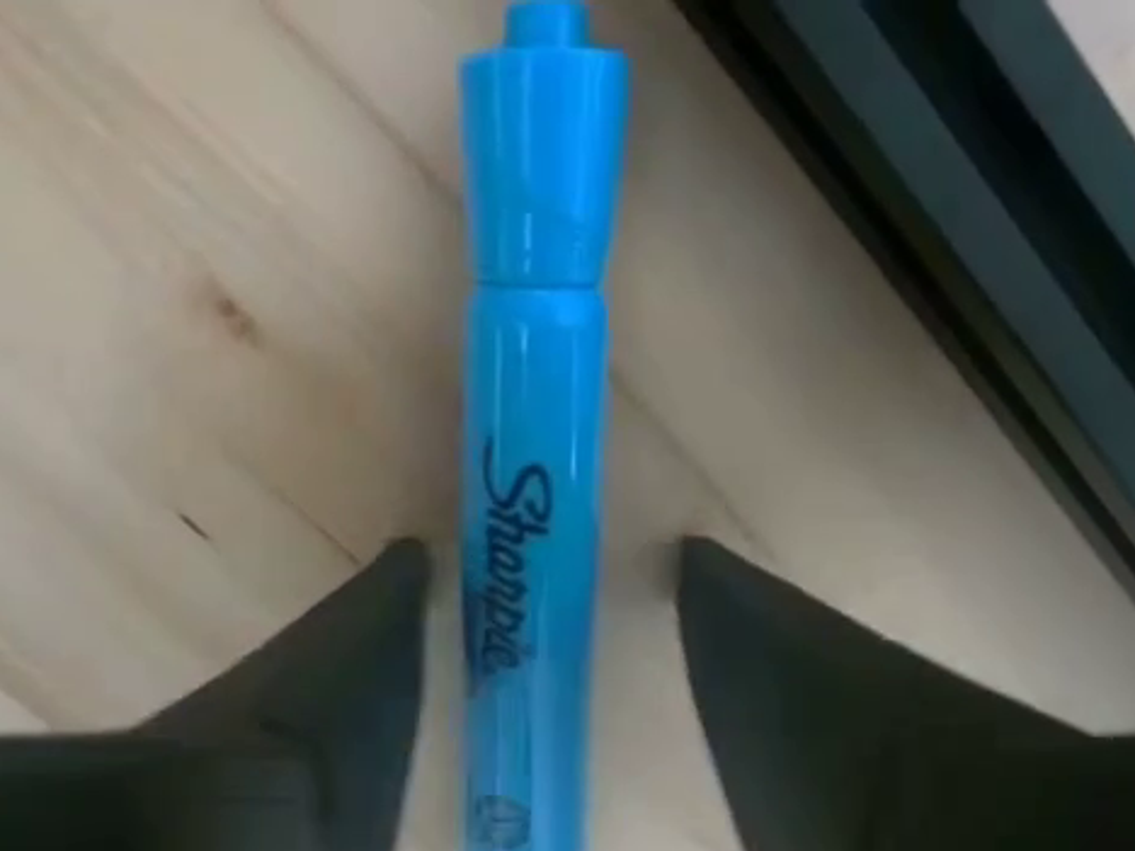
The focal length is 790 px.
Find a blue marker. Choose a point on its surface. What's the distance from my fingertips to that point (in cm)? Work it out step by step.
Where the fingertips would meet: at (562, 575), depth ≈ 10.9 cm
Blue marker: at (544, 86), depth ≈ 7.6 cm
Forward = object depth - fingertip depth = 7.6 - 10.9 = -3.3 cm
Right of the fingertips ≈ -0.5 cm
Down from the fingertips ≈ -5.3 cm
Total distance = √(forward² + right² + down²) = √((-3.3)² + (-0.5)² + (-5.3)²) = 6.3 cm
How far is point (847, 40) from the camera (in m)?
0.081
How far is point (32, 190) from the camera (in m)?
0.091
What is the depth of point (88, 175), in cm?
9.0
